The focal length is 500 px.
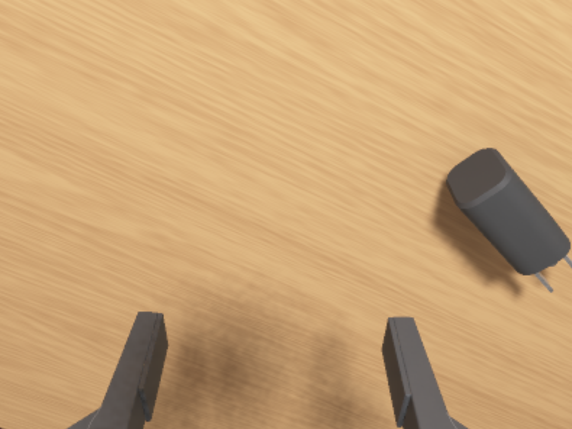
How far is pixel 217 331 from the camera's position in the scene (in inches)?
10.65

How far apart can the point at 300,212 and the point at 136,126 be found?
8.0 centimetres

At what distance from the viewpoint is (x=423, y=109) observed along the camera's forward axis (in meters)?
0.197

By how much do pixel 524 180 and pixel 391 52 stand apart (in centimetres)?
8.1

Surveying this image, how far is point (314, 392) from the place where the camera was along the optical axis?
29.5 cm

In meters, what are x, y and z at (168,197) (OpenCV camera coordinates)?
(-0.053, -0.008, 0.224)

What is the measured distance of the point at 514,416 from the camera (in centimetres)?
30.0

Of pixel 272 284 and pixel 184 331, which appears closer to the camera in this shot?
pixel 272 284

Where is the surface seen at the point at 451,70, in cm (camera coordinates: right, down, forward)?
(6.2, -5.4, 18.8)

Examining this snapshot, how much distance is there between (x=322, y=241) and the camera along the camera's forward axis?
0.235 metres

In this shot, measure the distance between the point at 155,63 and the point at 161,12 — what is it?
19 mm

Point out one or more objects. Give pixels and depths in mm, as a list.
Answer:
- charger (509, 213): 187 mm

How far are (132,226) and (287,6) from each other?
123 mm

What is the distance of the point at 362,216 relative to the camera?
22.6cm

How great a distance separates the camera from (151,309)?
0.865ft

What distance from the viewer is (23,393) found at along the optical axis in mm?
308
